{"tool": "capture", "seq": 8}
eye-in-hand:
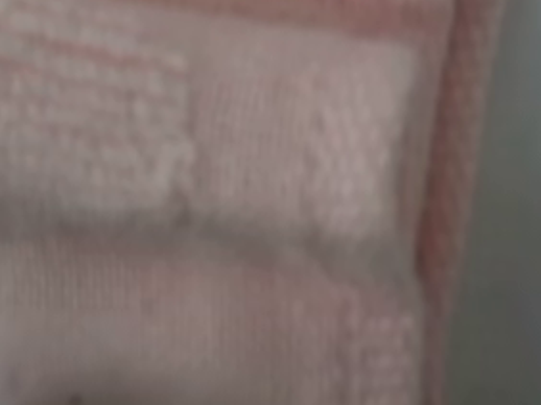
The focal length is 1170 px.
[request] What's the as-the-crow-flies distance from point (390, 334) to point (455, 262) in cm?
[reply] It comes to 1.6 centimetres.
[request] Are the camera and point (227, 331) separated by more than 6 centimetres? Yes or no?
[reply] Yes
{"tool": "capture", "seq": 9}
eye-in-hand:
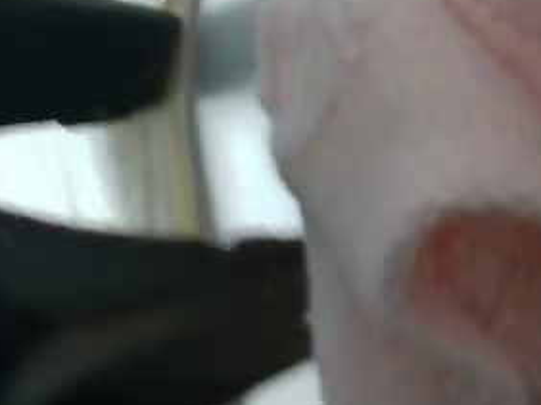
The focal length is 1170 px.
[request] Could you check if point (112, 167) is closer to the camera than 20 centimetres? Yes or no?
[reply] No
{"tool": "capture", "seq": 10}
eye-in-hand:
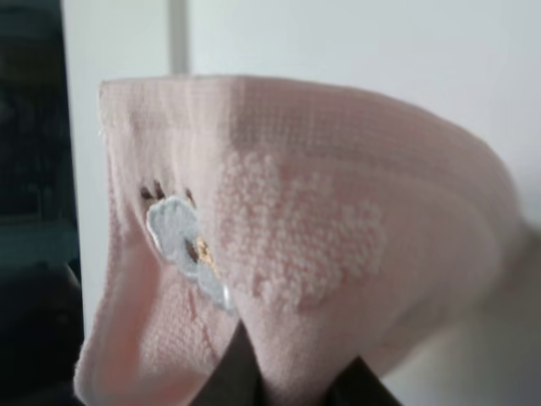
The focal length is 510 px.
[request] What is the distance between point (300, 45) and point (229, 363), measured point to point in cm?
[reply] The distance is about 19.8 centimetres.
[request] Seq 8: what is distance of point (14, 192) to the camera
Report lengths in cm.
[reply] Approximately 10.6 centimetres.
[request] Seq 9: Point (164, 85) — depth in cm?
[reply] About 23.9 centimetres from the camera.
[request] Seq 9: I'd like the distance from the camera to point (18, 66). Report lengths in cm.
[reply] About 21.4 centimetres from the camera.
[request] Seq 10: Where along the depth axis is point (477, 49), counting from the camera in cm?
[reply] The camera is 18.3 centimetres from point (477, 49).
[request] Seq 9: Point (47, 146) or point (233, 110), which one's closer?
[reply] Point (233, 110).
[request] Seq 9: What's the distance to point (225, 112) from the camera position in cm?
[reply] I'd estimate 23.4 centimetres.
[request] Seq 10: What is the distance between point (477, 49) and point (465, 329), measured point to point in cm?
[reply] They're about 10.7 centimetres apart.
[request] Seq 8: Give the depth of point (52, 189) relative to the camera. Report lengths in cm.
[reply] It's about 10.4 centimetres away.
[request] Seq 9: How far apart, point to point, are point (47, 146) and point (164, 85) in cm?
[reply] 6.3 centimetres
